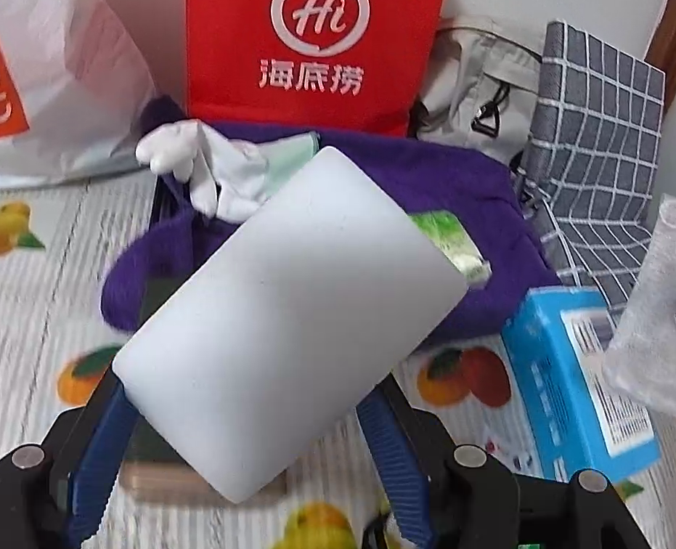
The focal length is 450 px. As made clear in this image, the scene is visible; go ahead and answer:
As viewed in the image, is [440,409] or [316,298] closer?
[316,298]

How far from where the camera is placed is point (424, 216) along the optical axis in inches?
15.18

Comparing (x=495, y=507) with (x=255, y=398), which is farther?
(x=255, y=398)

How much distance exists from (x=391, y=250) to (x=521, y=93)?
0.430 metres

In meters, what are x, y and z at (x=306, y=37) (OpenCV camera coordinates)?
(-0.020, -0.205, 0.350)

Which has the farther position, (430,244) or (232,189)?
(232,189)

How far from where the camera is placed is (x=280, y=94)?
392 millimetres

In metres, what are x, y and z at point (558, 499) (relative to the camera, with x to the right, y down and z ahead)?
(0.047, 0.045, 0.074)

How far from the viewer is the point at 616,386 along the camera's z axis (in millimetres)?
279

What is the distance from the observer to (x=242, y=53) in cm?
35.2

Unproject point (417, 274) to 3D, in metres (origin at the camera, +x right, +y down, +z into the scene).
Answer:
(0.018, 0.000, 0.100)

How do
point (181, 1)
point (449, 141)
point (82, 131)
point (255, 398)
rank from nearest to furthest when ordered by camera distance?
point (255, 398)
point (82, 131)
point (181, 1)
point (449, 141)

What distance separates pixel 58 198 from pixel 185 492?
28.8 centimetres

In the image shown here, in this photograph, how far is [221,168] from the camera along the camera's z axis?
0.363m

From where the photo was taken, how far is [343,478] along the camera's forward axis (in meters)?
0.259

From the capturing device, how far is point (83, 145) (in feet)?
1.041

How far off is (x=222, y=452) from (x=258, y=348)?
27mm

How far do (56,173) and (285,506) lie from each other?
32.0 centimetres

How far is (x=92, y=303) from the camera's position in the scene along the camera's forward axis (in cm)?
28.6

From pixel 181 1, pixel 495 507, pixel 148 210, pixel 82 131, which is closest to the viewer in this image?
pixel 495 507

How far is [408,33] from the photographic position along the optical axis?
1.196 ft

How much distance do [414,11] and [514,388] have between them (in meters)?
0.329

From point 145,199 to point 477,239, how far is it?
0.311 metres
